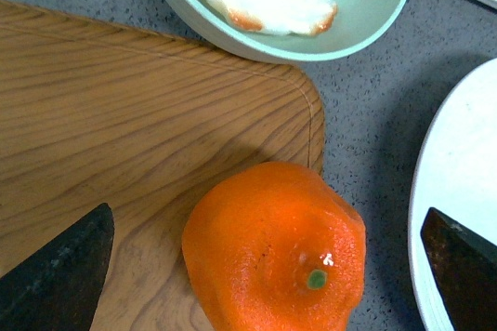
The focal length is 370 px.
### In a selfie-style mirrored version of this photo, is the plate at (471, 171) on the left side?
yes

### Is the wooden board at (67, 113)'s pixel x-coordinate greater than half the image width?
no

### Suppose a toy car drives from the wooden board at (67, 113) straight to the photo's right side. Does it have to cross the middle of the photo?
yes

